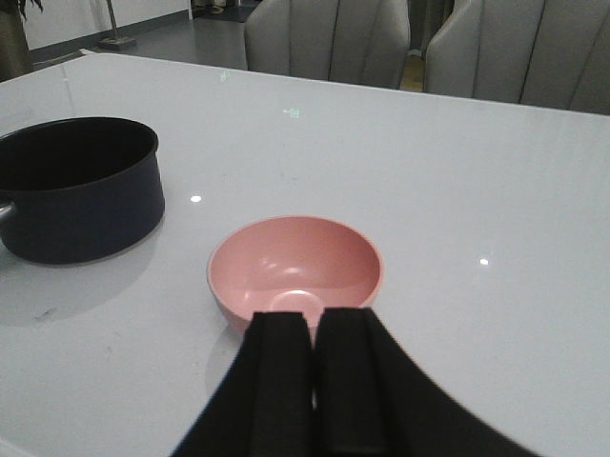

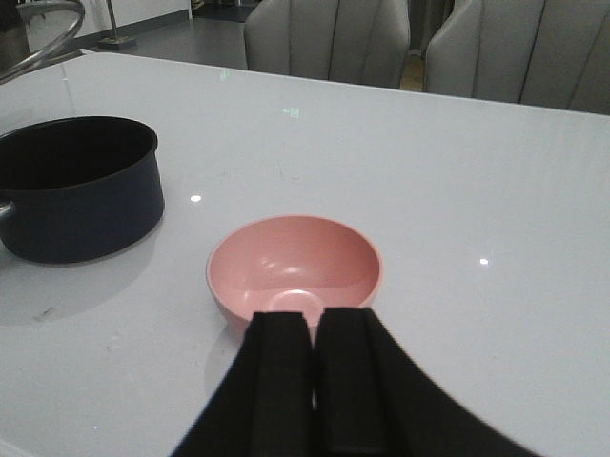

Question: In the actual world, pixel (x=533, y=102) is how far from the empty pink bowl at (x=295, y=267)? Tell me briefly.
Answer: The distance is about 1.011 meters.

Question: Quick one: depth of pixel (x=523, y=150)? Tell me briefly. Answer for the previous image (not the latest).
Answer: 0.673 meters.

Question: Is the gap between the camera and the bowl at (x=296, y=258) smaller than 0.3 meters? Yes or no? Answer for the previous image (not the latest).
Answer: No.

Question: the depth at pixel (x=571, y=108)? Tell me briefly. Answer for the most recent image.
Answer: Somewhere near 1.123 meters.

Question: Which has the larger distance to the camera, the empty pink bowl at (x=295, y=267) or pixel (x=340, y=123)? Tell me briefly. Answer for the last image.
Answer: My answer is pixel (x=340, y=123).

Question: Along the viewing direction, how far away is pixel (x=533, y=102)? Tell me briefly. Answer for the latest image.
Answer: 1.179 meters.

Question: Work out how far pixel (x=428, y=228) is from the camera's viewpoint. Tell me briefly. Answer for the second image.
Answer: I'd say 0.505 meters.

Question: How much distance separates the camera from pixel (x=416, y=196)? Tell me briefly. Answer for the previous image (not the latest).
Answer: It's 0.564 meters away.

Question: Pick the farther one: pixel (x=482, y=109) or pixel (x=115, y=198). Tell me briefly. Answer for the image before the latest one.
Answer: Pixel (x=482, y=109) sits farther back.

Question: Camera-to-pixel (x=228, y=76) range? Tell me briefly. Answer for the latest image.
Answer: 0.960 meters from the camera.

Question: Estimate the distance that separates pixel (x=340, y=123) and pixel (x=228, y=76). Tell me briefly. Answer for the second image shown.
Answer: roughly 0.326 meters

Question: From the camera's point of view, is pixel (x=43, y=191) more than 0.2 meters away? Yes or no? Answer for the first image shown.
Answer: Yes.

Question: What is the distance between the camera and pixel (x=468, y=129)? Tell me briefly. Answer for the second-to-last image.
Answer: That's 0.736 meters.

